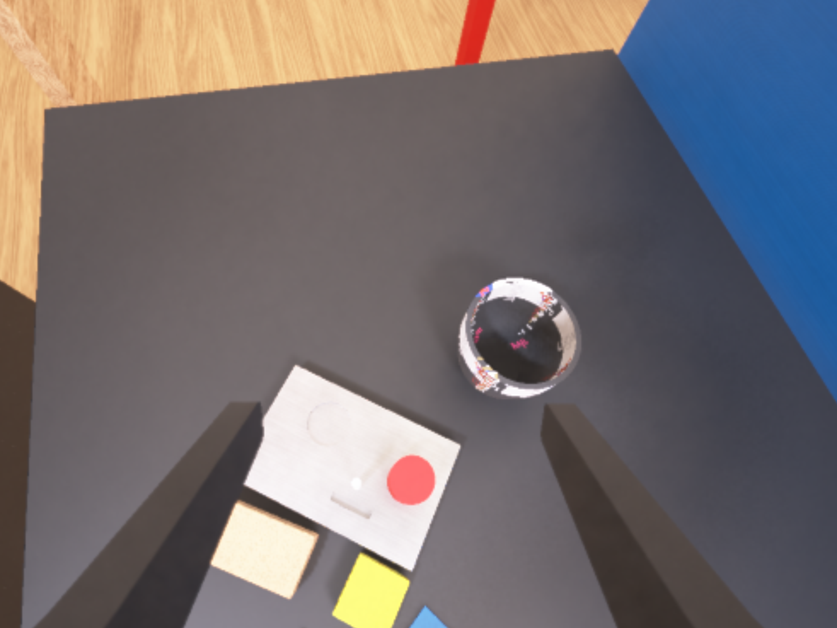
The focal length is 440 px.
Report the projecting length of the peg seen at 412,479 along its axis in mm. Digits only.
32
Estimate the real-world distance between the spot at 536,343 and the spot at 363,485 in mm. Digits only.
198
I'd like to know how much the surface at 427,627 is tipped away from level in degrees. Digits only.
0
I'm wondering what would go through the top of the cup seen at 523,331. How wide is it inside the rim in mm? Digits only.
84
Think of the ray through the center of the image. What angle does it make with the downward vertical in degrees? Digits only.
24
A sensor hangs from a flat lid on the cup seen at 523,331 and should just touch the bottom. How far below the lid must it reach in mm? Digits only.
84
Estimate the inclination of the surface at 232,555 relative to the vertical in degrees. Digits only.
90
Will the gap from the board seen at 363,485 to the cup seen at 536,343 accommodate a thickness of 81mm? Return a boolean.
false
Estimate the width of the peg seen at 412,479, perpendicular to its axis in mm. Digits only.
35
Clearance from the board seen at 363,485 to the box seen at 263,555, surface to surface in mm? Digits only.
8
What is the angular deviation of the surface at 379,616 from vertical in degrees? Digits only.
90
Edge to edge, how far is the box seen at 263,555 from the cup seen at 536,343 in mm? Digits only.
170
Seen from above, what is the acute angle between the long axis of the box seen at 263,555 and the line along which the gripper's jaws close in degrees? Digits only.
21
